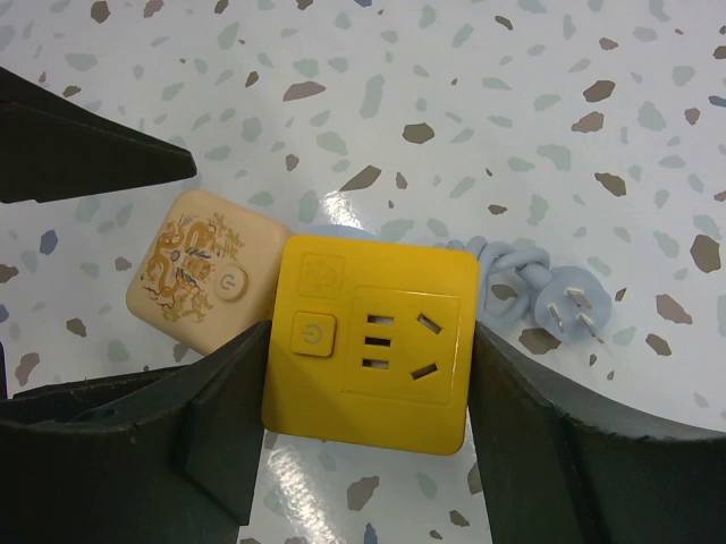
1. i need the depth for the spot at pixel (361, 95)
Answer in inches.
11
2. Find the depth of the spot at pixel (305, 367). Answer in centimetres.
13
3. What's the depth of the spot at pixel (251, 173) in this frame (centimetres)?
27
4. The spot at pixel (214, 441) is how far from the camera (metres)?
0.09
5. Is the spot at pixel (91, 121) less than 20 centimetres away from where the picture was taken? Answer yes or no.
yes
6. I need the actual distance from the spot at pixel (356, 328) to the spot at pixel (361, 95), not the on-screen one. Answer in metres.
0.20
